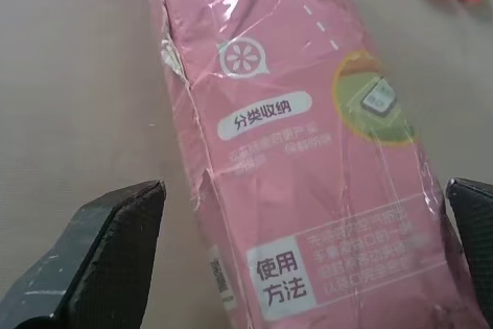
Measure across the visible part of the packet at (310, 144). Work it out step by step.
Real span ~ 5.5 cm
Edges: (190, 186), (402, 112)
Apparent span = sqrt((402 - 190)**2 + (186 - 112)**2) = 225 px
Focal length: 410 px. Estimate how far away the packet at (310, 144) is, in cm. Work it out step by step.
Distance = focal length * real span / apparent span = 410 * 5.5 / 225 = 10.0 cm
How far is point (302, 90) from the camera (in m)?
0.098
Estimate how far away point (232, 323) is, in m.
0.089
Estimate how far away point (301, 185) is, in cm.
9.0
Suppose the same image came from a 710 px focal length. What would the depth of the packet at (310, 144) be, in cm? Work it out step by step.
Distance = focal length * real span / apparent span = 710 * 5.5 / 225 = 17.4 cm
